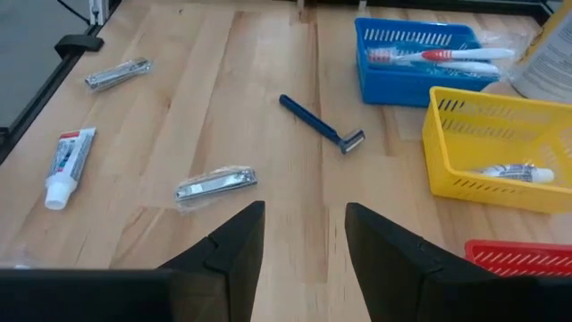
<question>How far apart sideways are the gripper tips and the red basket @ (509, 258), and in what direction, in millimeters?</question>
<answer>Right: 162 mm</answer>
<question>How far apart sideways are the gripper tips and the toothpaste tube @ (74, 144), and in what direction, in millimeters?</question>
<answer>Left: 230 mm</answer>
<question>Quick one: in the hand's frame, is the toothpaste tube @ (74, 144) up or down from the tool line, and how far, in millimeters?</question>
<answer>Down: 32 mm</answer>
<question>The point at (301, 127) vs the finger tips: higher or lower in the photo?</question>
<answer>Higher</answer>
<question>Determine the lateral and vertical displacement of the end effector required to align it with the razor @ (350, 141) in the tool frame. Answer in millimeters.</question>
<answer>Right: 61 mm; down: 31 mm</answer>
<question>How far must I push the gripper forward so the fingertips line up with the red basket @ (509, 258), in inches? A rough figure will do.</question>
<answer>3 in</answer>
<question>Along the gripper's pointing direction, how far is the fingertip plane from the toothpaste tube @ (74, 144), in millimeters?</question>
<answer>193 mm</answer>
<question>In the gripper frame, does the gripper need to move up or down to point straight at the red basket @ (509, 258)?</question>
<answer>Down</answer>
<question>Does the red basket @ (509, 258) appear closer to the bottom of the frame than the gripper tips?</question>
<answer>Yes</answer>
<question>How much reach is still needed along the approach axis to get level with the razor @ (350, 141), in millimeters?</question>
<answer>202 mm</answer>
